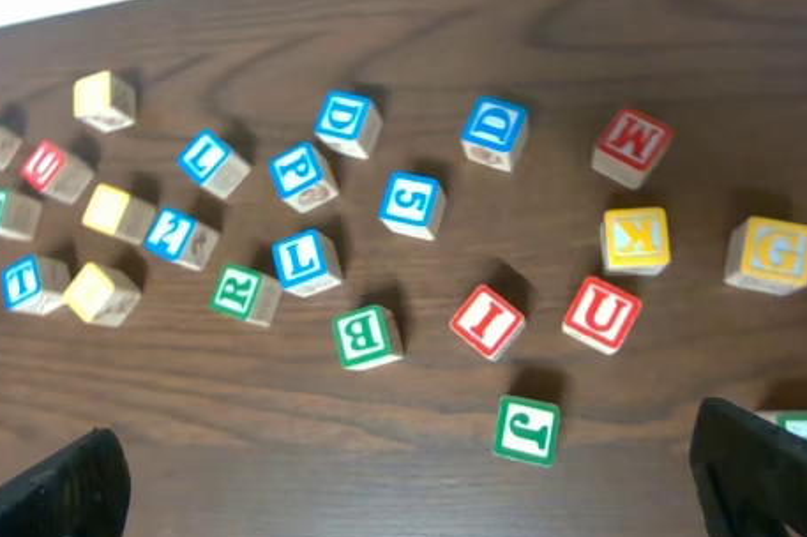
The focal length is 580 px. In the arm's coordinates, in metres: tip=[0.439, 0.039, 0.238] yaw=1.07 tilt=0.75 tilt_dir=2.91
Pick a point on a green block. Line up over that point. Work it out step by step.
Green block: pixel (528, 417)
Spot straight below the gripper: (496, 440)
Gap right in the image ≈ 0.017 m
Gap up in the image ≈ 0.012 m
Image right, in the arm's axes = (cos(yaw), sin(yaw)) = (cos(1.07), sin(1.07)) = (0.480, 0.877)
Image up, in the arm's axes = (-sin(yaw), cos(yaw)) = (-0.877, 0.480)
Move = gap right × image right + gap up × image up = 0.017 × (0.480, 0.877) + 0.012 × (-0.877, 0.480) = (-0.002, 0.021) m
Target = tip + move = (0.439, 0.039) + (-0.002, 0.021) = (0.437, 0.060) m
Distance to move = √((-0.002)² + 0.021²) = 0.021 m
Lined up before the move (within 0.02 m)? 0.021 ≥ 0.02, so no
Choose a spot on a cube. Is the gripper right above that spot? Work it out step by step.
Cube: pixel (368, 340)
Spot straight below the gripper: (496, 440)
Gap right in the image ≈ -0.068 m
Gap up in the image ≈ 0.054 m
Image right, in the arm's axes = (cos(yaw), sin(yaw)) = (cos(1.07), sin(1.07)) = (0.480, 0.877)
Image up, in the arm's axes = (-sin(yaw), cos(yaw)) = (-0.877, 0.480)
Move = gap right × image right + gap up × image up = -0.068 × (0.480, 0.877) + 0.054 × (-0.877, 0.480) = (-0.080, -0.034) m
Target = tip + move = (0.439, 0.039) + (-0.080, -0.034) = (0.359, 0.005) m
Distance to move = √((-0.080)² + (-0.034)²) = 0.087 m
Lined up (within 0.02 m)? 0.087 ≥ 0.02, so no
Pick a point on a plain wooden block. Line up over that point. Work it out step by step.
Plain wooden block: pixel (101, 295)
Spot straight below the gripper: (496, 440)
Gap right in the image ≈ -0.253 m
Gap up in the image ≈ 0.089 m
Image right, in the arm's axes = (cos(yaw), sin(yaw)) = (cos(1.07), sin(1.07)) = (0.480, 0.877)
Image up, in the arm's axes = (-sin(yaw), cos(yaw)) = (-0.877, 0.480)
Move = gap right × image right + gap up × image up = -0.253 × (0.480, 0.877) + 0.089 × (-0.877, 0.480) = (-0.199, -0.179) m
Target = tip + move = (0.439, 0.039) + (-0.199, -0.179) = (0.240, -0.140) m
Distance to move = √((-0.199)² + (-0.179)²) = 0.268 m
Lined up before the move (within 0.02 m)? 0.268 ≥ 0.02, so no
